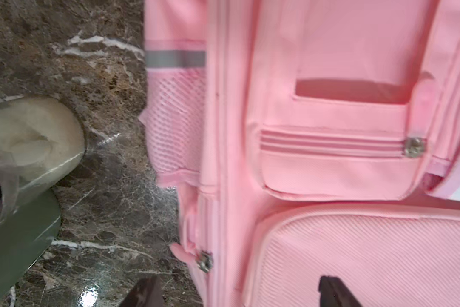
Query: left or right of the gripper, the metal zipper slider at (204, 262)?
1: right
2: left
Result: 2
Query: How far does the TCP still need to travel forward to reach the level of the metal zipper slider at (204, 262)?
1: 12.5 cm
2: 48.2 cm
3: 24.5 cm
4: 6.4 cm
Result: 4
